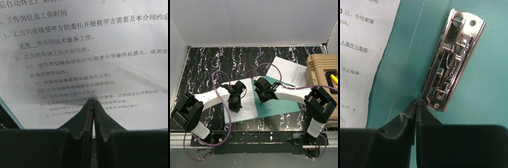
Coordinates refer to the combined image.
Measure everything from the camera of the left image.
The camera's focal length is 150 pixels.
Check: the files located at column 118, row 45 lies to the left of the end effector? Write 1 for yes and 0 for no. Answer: 0
